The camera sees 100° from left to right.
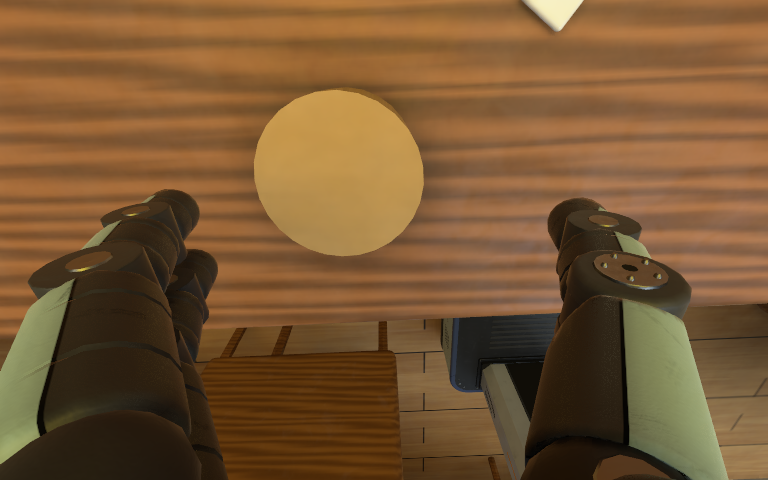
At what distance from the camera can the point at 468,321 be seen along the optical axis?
101.0 cm

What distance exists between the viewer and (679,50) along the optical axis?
21.6 centimetres

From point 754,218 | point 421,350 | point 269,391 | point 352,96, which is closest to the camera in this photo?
point 352,96

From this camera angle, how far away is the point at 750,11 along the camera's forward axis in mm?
207

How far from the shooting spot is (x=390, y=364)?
0.710 m

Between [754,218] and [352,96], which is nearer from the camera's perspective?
[352,96]

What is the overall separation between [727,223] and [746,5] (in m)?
0.162

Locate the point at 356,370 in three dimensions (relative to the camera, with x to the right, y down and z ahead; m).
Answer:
(-0.059, 0.281, 0.698)

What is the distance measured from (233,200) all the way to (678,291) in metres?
0.267

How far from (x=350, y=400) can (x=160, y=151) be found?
555 mm

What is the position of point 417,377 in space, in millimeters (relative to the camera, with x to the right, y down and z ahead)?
(154, 632, 1487)

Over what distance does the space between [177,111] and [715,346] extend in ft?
6.807

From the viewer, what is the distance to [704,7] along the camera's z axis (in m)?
0.205

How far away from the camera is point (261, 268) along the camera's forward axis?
288 mm

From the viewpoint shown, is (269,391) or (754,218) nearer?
(754,218)

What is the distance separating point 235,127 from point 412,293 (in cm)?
19.9

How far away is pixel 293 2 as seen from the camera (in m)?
0.202

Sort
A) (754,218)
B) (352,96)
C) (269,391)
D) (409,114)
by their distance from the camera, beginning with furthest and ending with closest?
1. (269,391)
2. (754,218)
3. (409,114)
4. (352,96)

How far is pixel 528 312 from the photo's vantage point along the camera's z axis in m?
0.315

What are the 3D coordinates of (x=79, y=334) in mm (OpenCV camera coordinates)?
(-53, 16, 56)

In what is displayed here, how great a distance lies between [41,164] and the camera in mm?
245

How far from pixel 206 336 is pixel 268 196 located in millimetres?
1418

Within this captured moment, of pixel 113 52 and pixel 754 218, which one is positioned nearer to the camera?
pixel 113 52
